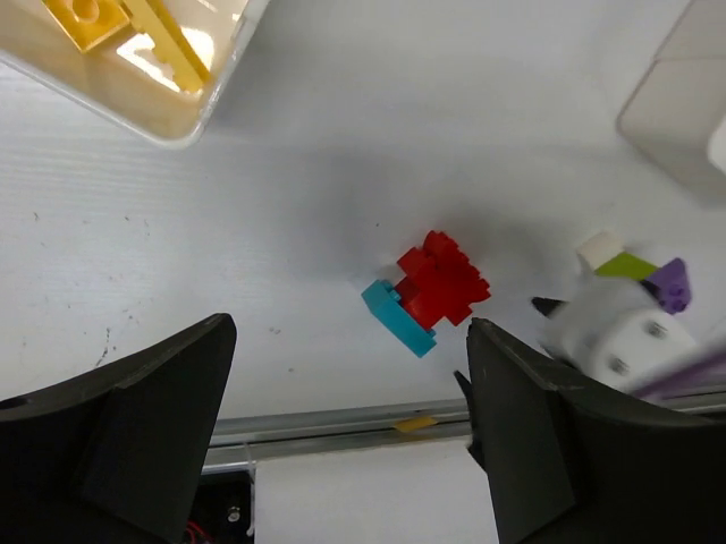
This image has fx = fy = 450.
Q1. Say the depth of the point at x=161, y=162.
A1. I'd say 28.3 cm.

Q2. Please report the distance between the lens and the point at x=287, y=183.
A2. I'd say 30.9 cm.

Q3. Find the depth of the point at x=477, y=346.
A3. It's about 13.3 cm away.

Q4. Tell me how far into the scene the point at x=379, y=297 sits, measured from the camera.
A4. 33.8 cm or so.

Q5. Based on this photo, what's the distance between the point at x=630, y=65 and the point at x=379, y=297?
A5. Somewhere around 26.3 cm.

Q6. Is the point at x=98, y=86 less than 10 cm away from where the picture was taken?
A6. no

